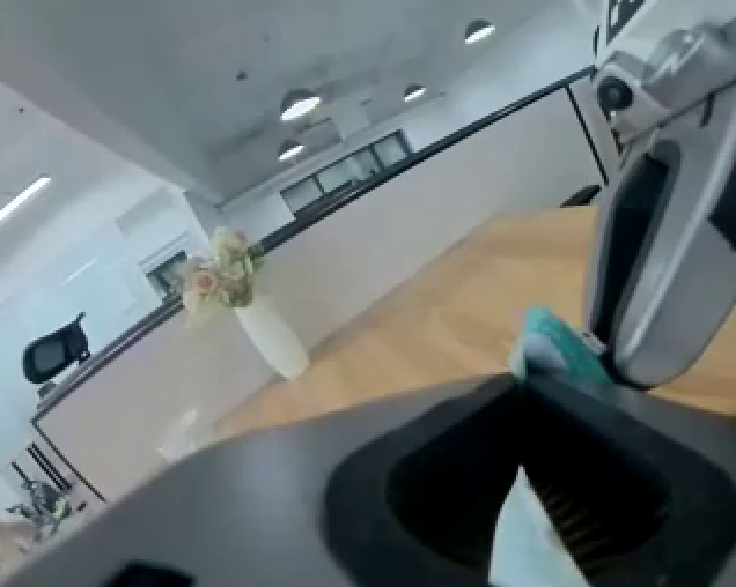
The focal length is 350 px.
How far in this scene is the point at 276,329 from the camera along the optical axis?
755mm

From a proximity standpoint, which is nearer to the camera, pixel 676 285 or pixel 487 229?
pixel 676 285

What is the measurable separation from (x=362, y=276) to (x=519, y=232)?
0.380m

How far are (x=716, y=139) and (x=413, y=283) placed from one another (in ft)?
2.521

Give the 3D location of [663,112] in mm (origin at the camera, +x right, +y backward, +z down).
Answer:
(111, -89, -68)

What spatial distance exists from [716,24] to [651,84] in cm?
3.5

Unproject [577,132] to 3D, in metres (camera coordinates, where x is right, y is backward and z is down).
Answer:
(0.702, -0.968, -0.553)

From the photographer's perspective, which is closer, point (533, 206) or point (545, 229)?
point (545, 229)

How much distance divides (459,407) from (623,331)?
0.054m

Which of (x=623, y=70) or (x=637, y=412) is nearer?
(x=637, y=412)

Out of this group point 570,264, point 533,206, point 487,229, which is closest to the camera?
point 570,264

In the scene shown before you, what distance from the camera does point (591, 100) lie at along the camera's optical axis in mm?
953

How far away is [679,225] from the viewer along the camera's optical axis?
0.231 ft

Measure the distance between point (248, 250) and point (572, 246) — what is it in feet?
1.937

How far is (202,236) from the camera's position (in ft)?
16.118

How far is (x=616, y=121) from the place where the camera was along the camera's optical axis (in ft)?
0.388

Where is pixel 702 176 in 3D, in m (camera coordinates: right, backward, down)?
(0.091, -0.063, -0.029)

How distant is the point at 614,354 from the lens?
0.295 feet

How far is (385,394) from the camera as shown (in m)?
0.513

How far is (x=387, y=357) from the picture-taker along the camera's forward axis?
0.600 metres

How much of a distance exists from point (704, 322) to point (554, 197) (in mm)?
1066

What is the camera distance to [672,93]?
77 mm

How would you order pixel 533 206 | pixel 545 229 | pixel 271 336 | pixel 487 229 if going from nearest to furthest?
pixel 545 229
pixel 271 336
pixel 487 229
pixel 533 206
